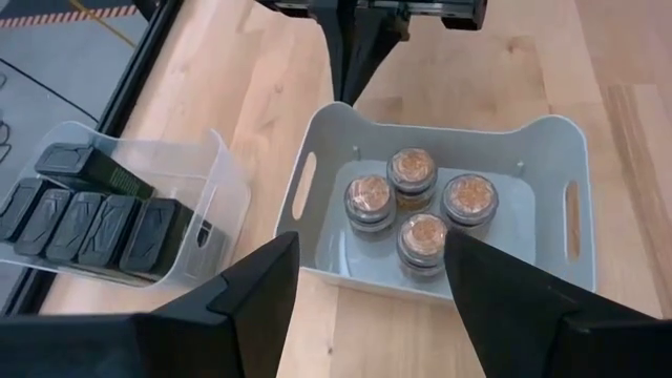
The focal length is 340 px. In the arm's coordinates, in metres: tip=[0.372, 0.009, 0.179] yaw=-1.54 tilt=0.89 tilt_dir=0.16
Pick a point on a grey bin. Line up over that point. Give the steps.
Grey bin: at (530, 159)
Spot straight below the gripper: (391, 333)
Error right in the image ≈ 0.123 m
Error up in the image ≈ 0.120 m
Image right, in the arm's axes = (cos(yaw), sin(yaw)) = (cos(-1.54), sin(-1.54)) = (0.031, -1.000)
Image up, in the arm's axes = (-sin(yaw), cos(yaw)) = (1.000, 0.031)
Move = error right × image right + error up × image up = 0.123 × (0.031, -1.000) + 0.120 × (1.000, 0.031) = (0.124, -0.119) m
Goal = tip + move = (0.372, 0.009) + (0.124, -0.119) = (0.496, -0.110) m
Distance to move = √(0.124² + (-0.119)²) = 0.172 m
Lined up already (within 0.02 m)? 0.172 ≥ 0.02, so no
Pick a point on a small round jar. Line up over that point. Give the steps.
Small round jar: at (412, 167)
Spot straight below the gripper: (391, 333)
Error right in the image ≈ 0.026 m
Error up in the image ≈ 0.109 m
Image right, in the arm's axes = (cos(yaw), sin(yaw)) = (cos(-1.54), sin(-1.54)) = (0.031, -1.000)
Image up, in the arm's axes = (-sin(yaw), cos(yaw)) = (1.000, 0.031)
Move = error right × image right + error up × image up = 0.026 × (0.031, -1.000) + 0.109 × (1.000, 0.031) = (0.110, -0.023) m
Goal = tip + move = (0.372, 0.009) + (0.110, -0.023) = (0.482, -0.014) m
Distance to move = √(0.110² + (-0.023)²) = 0.112 m
Lined up already (within 0.02 m)? 0.112 ≥ 0.02, so no
